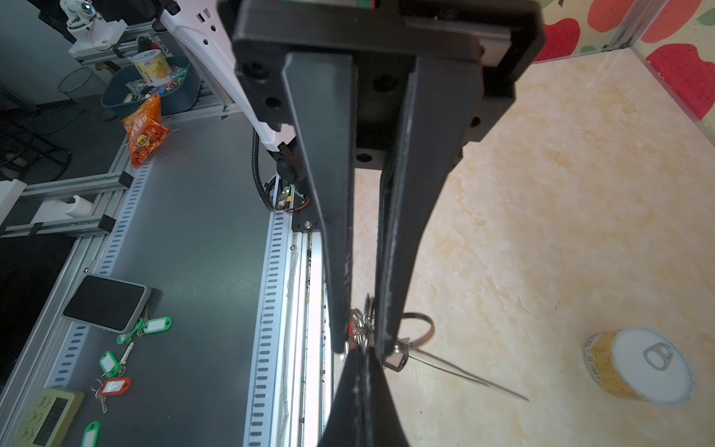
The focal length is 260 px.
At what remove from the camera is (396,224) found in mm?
74

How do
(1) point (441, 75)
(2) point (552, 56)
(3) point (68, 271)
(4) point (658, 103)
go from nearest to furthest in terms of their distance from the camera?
1. (1) point (441, 75)
2. (4) point (658, 103)
3. (3) point (68, 271)
4. (2) point (552, 56)

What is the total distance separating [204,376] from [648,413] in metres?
0.620

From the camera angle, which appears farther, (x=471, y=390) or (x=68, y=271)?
(x=68, y=271)

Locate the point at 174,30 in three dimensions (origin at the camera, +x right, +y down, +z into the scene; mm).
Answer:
(-211, -209, 297)

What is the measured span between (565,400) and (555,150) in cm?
40.2

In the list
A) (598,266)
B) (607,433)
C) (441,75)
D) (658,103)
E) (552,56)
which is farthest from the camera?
(552,56)

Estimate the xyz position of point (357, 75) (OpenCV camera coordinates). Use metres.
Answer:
(0.000, -0.042, 0.078)

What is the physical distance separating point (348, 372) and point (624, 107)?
0.752 m

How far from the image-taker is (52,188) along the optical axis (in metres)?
0.647

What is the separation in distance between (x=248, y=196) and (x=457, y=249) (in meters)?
0.440

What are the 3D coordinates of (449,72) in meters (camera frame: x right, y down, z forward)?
(0.026, -0.039, 0.071)

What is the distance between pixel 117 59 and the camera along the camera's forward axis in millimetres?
928

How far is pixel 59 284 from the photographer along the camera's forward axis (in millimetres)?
554

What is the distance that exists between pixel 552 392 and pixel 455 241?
0.753 feet

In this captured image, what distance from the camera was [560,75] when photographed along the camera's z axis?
22.87 inches

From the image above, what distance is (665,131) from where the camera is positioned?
0.485m

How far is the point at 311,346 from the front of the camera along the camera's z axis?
0.431 meters

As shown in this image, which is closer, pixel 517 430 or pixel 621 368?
pixel 621 368

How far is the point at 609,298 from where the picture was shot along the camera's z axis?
1.277 feet

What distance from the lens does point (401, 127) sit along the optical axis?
7.4 centimetres

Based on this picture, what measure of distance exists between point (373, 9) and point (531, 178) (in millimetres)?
528

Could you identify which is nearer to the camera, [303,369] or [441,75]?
[441,75]
